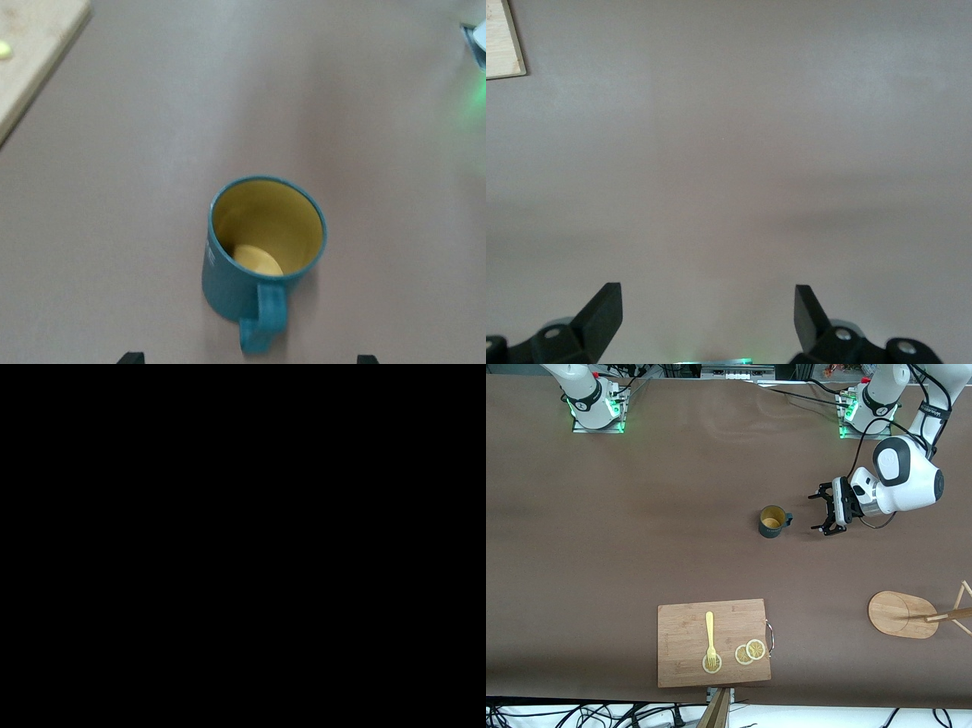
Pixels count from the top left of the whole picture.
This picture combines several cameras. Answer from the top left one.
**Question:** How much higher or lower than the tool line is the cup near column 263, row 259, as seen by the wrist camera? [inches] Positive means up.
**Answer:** 0.7

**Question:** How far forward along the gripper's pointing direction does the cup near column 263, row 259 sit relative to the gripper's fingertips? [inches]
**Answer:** 6.4

